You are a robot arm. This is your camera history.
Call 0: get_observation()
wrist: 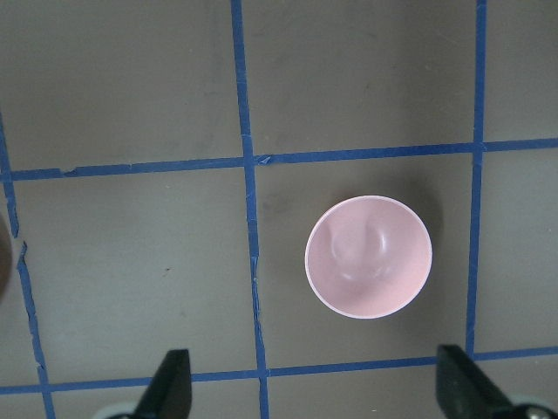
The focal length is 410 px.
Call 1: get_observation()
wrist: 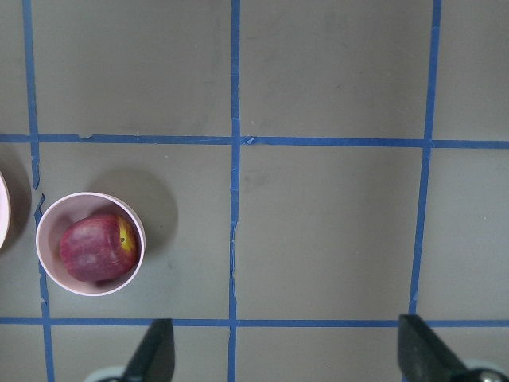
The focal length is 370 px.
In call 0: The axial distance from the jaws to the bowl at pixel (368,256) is 26.4cm.
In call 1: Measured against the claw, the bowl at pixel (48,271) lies left.
